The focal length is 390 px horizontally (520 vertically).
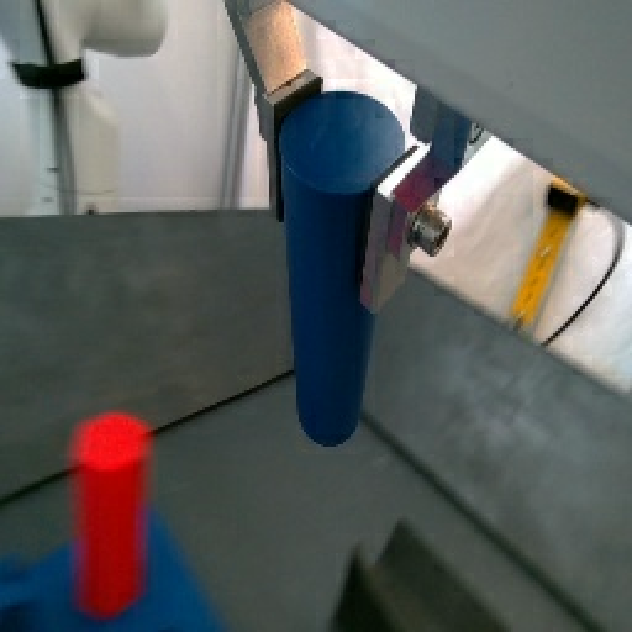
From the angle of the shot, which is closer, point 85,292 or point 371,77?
point 85,292

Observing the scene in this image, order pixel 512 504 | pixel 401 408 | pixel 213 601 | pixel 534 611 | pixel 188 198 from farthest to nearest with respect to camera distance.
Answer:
1. pixel 188 198
2. pixel 401 408
3. pixel 512 504
4. pixel 534 611
5. pixel 213 601

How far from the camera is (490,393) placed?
20.89 inches

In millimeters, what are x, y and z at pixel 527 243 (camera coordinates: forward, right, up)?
(608, 346, 90)

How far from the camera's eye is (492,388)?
0.532m

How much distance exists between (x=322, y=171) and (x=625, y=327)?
0.620 meters

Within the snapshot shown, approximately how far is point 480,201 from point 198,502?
547 millimetres

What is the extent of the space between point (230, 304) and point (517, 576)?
440 mm

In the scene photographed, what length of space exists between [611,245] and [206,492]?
1.995ft

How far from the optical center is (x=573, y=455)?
470mm

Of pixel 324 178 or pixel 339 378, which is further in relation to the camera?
pixel 339 378

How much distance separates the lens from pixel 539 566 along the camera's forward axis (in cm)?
44.1

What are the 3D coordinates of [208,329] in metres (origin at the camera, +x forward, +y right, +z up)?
(0.527, -0.136, -0.011)

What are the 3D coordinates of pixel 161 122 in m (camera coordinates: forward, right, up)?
(0.882, -0.337, 0.339)

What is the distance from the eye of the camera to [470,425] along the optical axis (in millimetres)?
523

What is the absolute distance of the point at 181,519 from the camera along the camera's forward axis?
38.9 centimetres

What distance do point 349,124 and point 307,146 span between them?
1.8 cm

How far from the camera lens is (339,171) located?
121mm

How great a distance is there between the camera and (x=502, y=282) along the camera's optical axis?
63.9 centimetres

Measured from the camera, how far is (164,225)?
510 mm

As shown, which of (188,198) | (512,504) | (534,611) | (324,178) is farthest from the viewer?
(188,198)

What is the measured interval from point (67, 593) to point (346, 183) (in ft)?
0.950

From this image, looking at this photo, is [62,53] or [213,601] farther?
[62,53]
